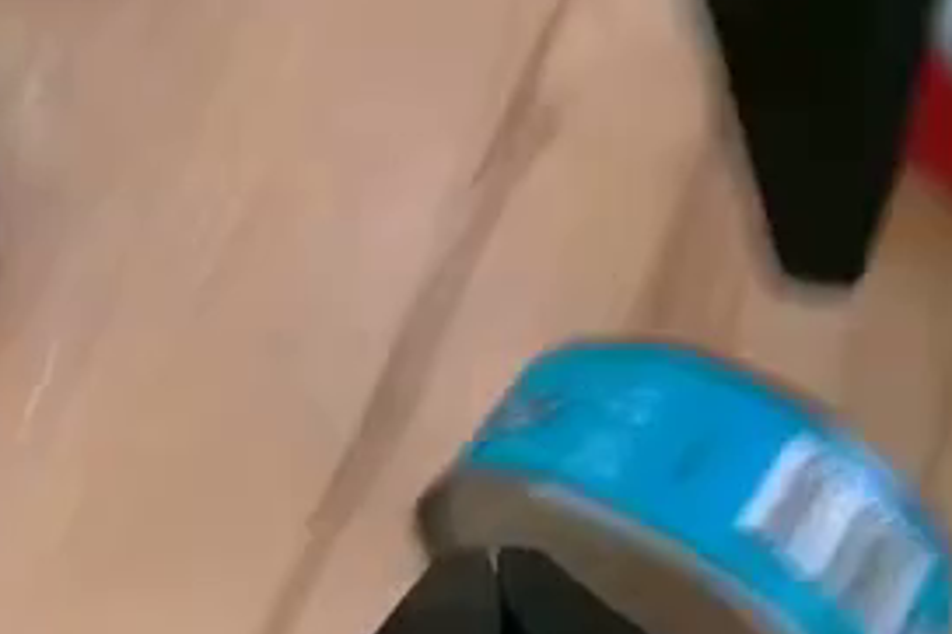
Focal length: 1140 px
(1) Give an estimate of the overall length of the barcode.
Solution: 0.028 meters
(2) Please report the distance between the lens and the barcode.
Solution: 0.153 meters
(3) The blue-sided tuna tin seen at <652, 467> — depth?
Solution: 0.155 meters
